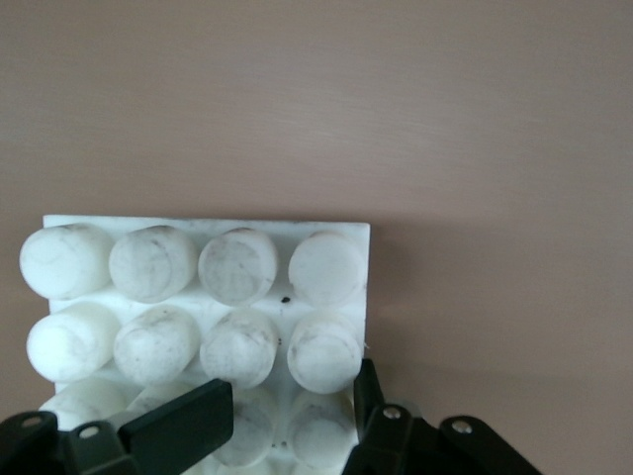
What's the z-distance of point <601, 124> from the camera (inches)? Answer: about 5.9 inches
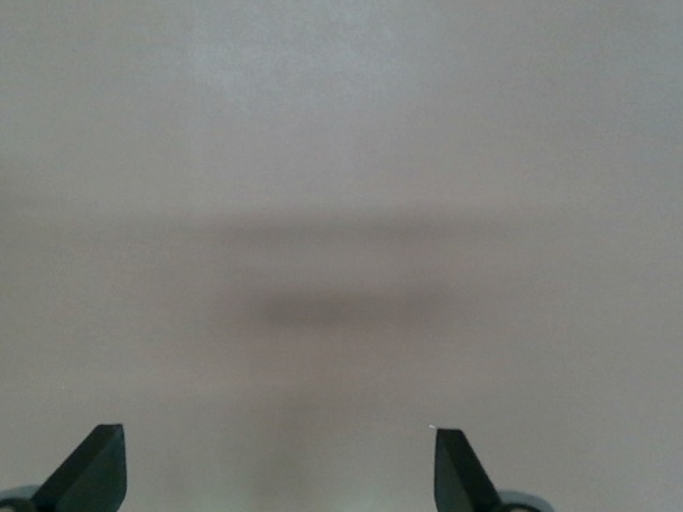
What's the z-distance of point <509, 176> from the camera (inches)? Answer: about 22.6 inches
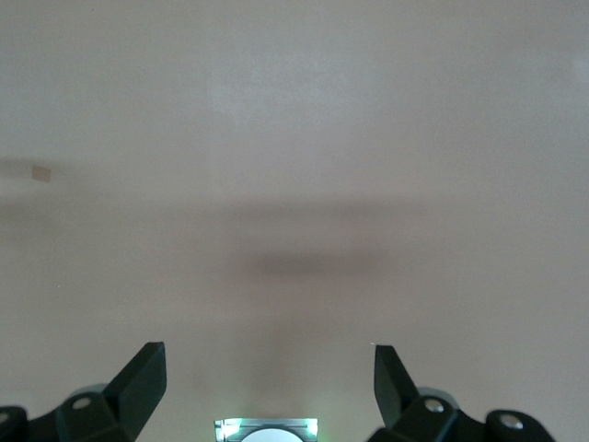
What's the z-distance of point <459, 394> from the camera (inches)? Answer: about 26.2 inches
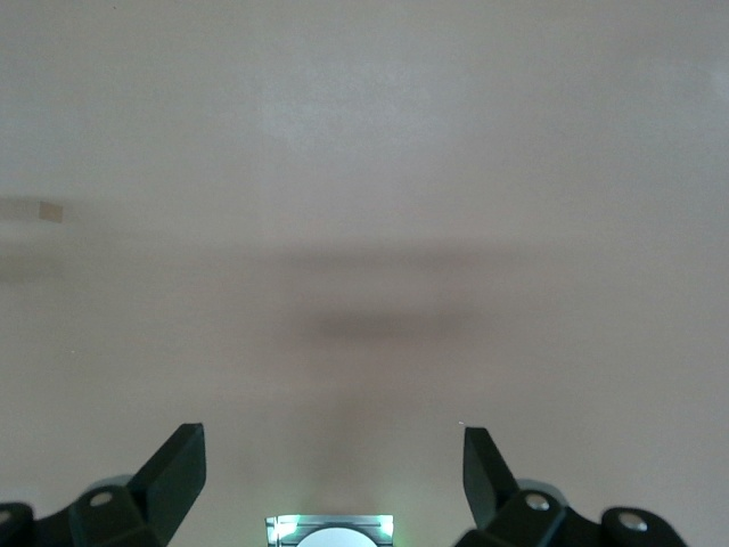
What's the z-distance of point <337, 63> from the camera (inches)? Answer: about 20.6 inches
